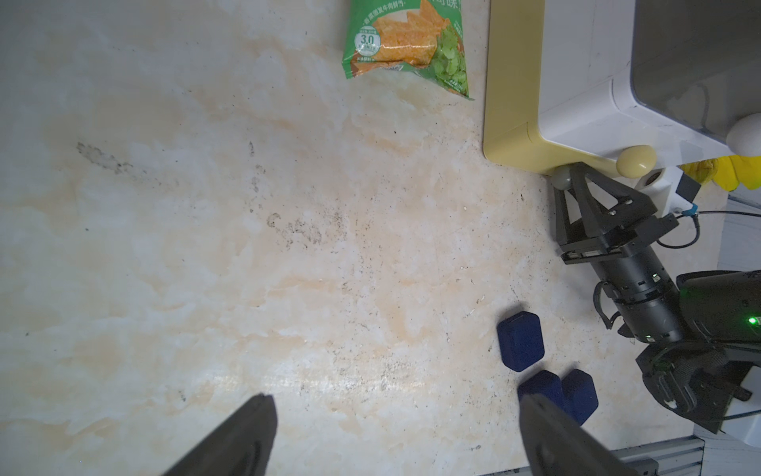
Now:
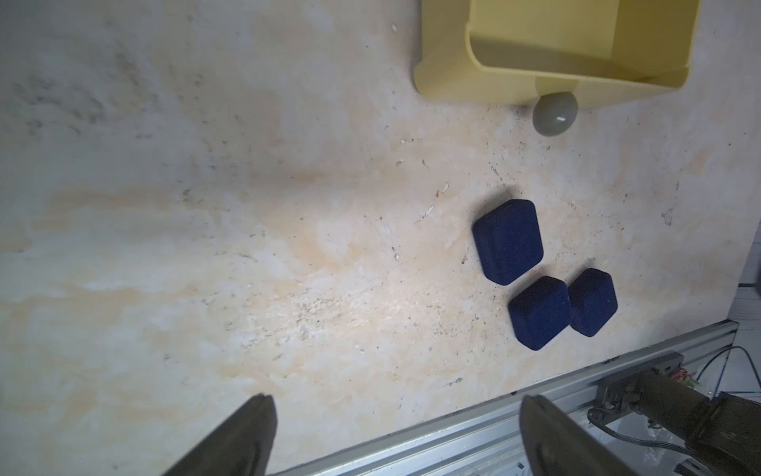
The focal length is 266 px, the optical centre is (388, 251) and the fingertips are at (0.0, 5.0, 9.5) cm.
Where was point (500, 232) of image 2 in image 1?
[517, 333]
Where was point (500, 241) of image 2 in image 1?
[517, 339]
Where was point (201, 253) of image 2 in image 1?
[341, 320]
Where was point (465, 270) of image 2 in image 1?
[490, 356]
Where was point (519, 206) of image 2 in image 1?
[529, 317]
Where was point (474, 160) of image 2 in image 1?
[501, 282]
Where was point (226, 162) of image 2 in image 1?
[369, 270]
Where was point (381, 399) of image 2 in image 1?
[422, 452]
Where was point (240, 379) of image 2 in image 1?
[338, 413]
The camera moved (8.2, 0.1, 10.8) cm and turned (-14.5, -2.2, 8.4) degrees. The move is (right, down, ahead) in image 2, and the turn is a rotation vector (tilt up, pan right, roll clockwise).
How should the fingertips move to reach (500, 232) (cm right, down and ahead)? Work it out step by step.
Same point in image 1: (517, 333)
Lens distortion: small
Without the rotation = (517, 333) rotated by (14.5, 2.2, -8.4) degrees = (531, 245)
Parallax in x = 531 - 500 = 31 px
Pixels from centre = 531 - 388 = 143 px
Depth = (focal length · move right - pixels from centre · move ahead) / parallax = (266 · 8.2 - 143 · 10.8) / 31 = (2181.2 - 1544.4) / 31 = 636.8 / 31 = 20.5 cm
Right of the camera = (x - centre x) · depth / focal length = (500 - 388) · 20.5 / 266 = 8.6 cm
Down from the camera = (y - centre y) · depth / focal length = (232 - 251) · 20.5 / 266 = -1.5 cm
Offset = (right, down, depth) - fingertips = (8.6, -1.5, 20.5) - (0.0, 5.0, 9.5) = (8.6, -6.5, 11.0) cm
Between the fingers? no
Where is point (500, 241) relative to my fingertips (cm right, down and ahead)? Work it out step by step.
Same point in image 1: (517, 339)
Lens distortion: small
Without the rotation = (517, 339) rotated by (14.5, 2.2, -8.4) degrees = (531, 250)
Parallax in x = 531 - 500 = 31 px
Pixels from centre = 531 - 388 = 143 px
Depth = (focal length · move right - pixels from centre · move ahead) / parallax = (266 · 8.2 - 143 · 10.8) / 31 = (2181.2 - 1544.4) / 31 = 636.8 / 31 = 20.5 cm
Right of the camera = (x - centre x) · depth / focal length = (500 - 388) · 20.5 / 266 = 8.6 cm
Down from the camera = (y - centre y) · depth / focal length = (241 - 251) · 20.5 / 266 = -0.8 cm
Offset = (right, down, depth) - fingertips = (8.6, -0.8, 20.5) - (0.0, 5.0, 9.5) = (8.6, -5.8, 11.0) cm
Between the fingers? no
